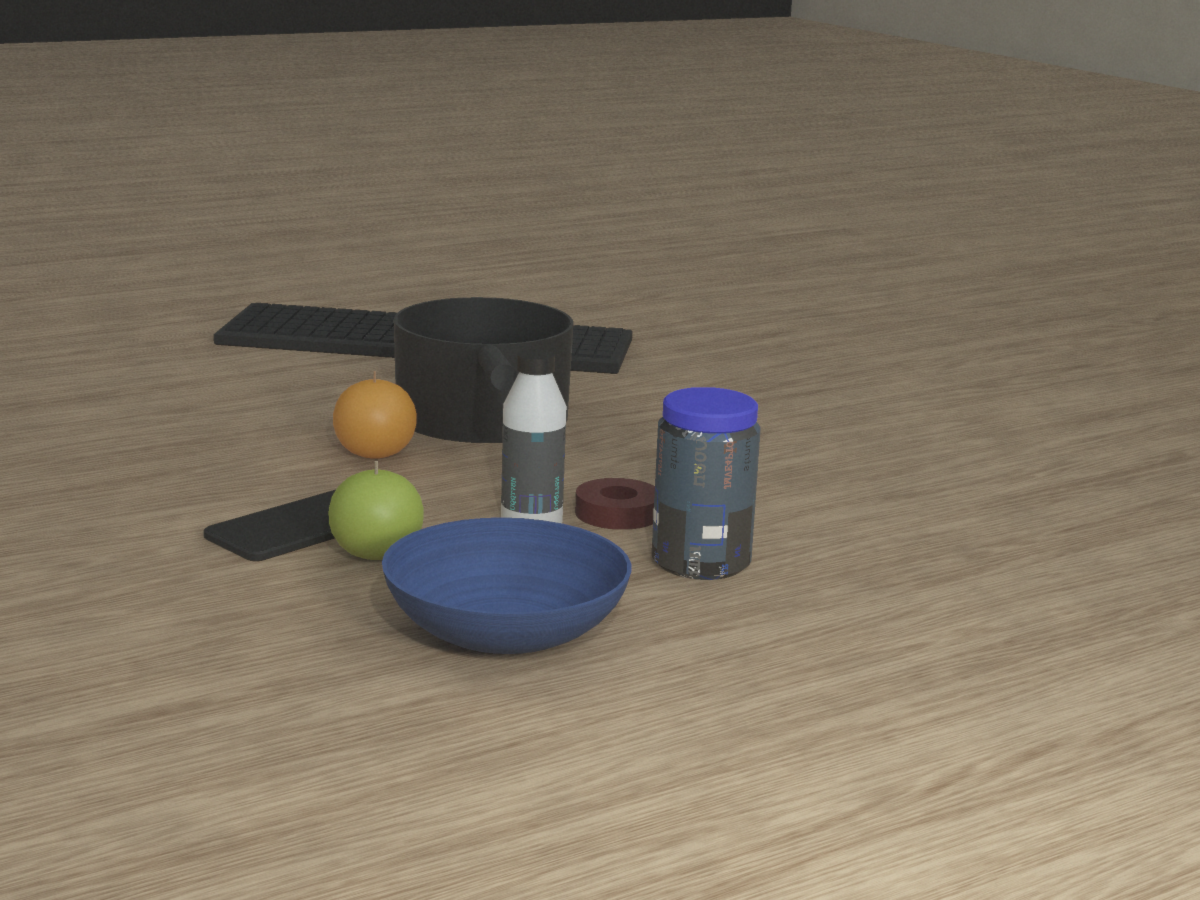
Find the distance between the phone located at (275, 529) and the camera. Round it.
I'd estimate 1.5 m.
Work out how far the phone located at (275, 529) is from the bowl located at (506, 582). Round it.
About 0.2 m.
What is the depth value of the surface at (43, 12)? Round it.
Around 4.2 m.
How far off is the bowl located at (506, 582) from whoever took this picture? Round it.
It's about 1.4 m away.
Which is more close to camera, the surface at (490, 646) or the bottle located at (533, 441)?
Pretty sure it's the surface at (490, 646).
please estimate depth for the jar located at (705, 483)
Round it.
Its depth is about 1.4 m.
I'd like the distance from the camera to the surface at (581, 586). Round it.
Looks like 1.4 m.
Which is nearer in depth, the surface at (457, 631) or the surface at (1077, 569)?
The surface at (457, 631), I think.
